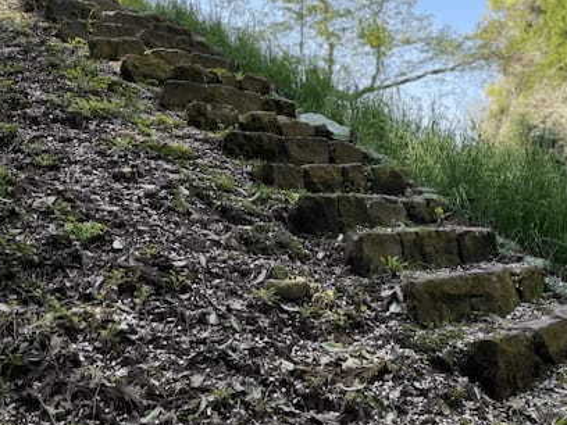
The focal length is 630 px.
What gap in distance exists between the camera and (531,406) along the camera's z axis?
2308mm

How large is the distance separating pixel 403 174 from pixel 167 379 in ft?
8.80

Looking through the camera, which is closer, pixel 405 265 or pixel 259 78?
pixel 405 265

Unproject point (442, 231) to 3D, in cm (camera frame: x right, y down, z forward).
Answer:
(82, 10, 319)

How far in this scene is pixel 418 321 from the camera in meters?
2.60

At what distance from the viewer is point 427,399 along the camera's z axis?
2.13 meters

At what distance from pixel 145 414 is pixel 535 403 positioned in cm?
146

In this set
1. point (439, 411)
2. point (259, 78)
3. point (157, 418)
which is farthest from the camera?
point (259, 78)

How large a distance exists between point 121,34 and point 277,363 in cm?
415

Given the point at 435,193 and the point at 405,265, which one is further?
the point at 435,193

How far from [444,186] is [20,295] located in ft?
9.39

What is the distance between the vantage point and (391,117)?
5.27 meters

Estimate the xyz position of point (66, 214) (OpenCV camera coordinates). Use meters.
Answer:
(-0.87, 0.01, 2.58)

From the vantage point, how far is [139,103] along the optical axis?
4.01 m

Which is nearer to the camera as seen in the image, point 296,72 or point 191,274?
point 191,274

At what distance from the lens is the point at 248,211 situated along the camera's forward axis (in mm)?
3043

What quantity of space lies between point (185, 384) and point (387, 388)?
683 millimetres

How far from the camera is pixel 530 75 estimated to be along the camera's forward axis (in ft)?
38.0

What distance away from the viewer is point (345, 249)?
2971 mm

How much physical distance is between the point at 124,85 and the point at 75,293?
7.72 feet

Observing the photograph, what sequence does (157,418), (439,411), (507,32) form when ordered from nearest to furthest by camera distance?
(157,418), (439,411), (507,32)

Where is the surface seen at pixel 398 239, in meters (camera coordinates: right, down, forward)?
(0.56, 0.13, 3.05)

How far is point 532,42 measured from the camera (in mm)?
11692
